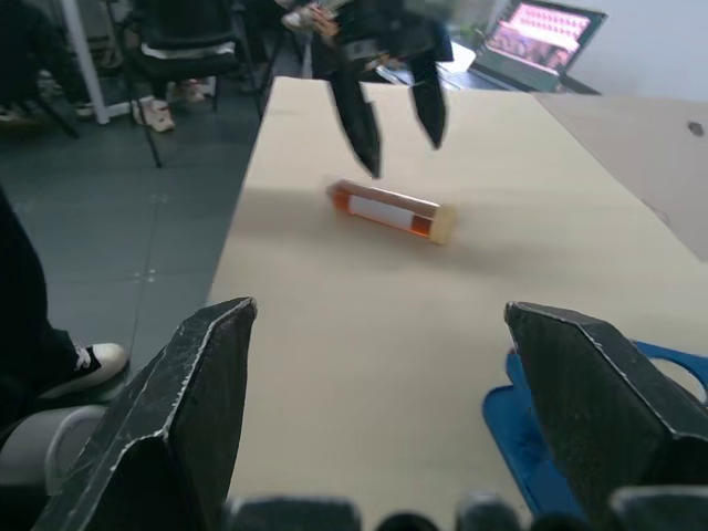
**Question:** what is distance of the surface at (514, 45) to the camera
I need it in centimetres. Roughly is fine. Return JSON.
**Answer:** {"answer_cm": 104}

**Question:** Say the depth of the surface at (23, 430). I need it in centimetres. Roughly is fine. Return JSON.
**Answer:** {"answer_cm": 34}

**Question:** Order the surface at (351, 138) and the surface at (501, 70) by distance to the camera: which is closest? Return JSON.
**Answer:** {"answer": "surface at (351, 138)"}

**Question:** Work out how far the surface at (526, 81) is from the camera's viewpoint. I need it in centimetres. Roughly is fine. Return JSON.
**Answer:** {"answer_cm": 99}

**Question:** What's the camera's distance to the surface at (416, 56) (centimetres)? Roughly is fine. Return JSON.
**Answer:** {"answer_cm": 29}

